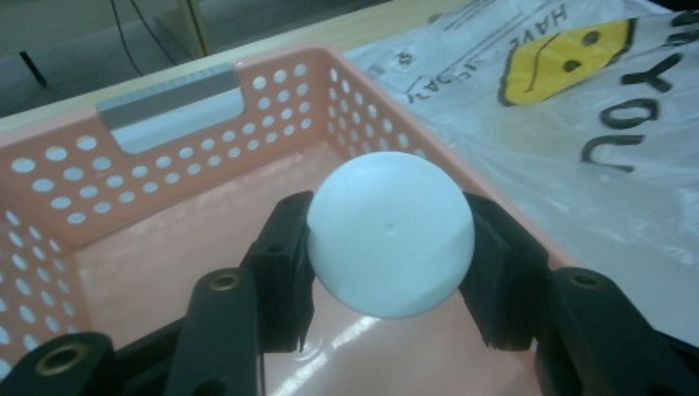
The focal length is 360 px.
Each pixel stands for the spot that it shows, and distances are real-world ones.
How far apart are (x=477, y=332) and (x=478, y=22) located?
0.942ft

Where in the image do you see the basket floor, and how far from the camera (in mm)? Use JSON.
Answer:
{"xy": [164, 273], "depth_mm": 227}

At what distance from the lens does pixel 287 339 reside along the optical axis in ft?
0.246

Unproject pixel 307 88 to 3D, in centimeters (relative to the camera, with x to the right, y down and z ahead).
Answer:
(-3.1, -8.0, 26.0)

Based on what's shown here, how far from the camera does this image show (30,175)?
0.634 ft

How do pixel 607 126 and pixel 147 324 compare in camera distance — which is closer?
pixel 147 324

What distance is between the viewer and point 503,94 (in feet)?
1.052

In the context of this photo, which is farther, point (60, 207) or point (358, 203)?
point (60, 207)

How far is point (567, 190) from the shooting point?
0.904ft

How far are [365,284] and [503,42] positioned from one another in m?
0.346

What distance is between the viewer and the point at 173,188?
0.823ft

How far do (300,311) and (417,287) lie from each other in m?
0.025

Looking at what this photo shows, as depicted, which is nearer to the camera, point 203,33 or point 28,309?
point 28,309

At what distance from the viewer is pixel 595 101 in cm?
32.0

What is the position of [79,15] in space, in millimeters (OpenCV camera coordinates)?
(-825, -558, 1085)

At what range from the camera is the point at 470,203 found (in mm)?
85

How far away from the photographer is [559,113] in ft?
1.027
